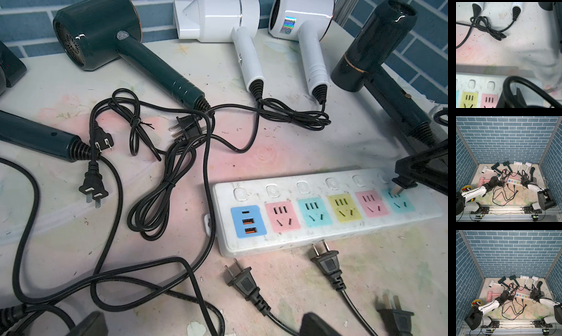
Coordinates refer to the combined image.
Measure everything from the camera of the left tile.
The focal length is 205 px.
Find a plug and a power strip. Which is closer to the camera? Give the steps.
Plug: pixel (396, 190), depth: about 26.0 cm
Power strip: pixel (326, 235), depth: about 22.6 cm
Compare the depths: 22.6 < 26.0
Answer: power strip
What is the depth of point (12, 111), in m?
0.276
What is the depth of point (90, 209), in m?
0.235
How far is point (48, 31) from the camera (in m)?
0.334
